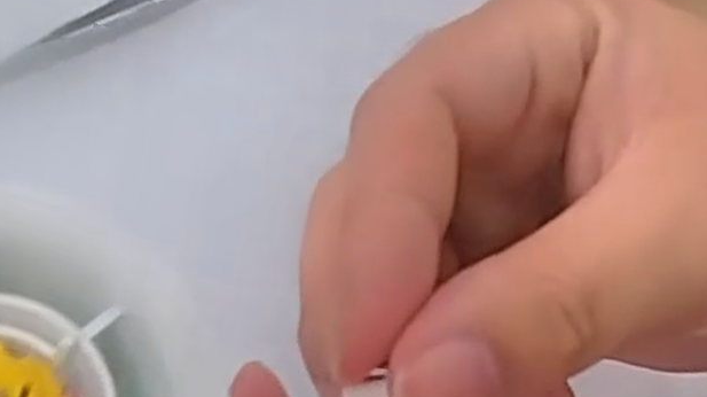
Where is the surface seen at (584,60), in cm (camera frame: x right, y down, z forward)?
(3.9, -2.3, 16.0)

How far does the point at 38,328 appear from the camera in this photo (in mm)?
124

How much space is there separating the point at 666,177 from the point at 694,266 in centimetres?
1.5

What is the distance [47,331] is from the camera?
0.12 meters

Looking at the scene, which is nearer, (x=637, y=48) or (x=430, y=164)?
(x=430, y=164)

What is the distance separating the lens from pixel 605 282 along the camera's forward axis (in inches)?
5.38

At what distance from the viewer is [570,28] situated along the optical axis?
0.16m

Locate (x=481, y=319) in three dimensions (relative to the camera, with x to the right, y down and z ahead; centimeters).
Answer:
(1.8, 1.7, 13.0)

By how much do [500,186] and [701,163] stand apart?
36mm

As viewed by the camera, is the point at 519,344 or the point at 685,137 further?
the point at 685,137

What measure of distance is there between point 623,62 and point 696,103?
14 mm

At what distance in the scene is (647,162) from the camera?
15.1cm

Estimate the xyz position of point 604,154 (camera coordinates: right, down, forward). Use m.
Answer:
(0.042, -0.007, 0.158)

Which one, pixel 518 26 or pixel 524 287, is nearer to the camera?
pixel 524 287

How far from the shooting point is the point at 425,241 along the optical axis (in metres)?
0.14

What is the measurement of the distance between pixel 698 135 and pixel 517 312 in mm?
47

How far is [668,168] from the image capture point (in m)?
0.15

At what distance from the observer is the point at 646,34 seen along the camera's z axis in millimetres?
162

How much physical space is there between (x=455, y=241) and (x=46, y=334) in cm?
8.3

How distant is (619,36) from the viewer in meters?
0.16
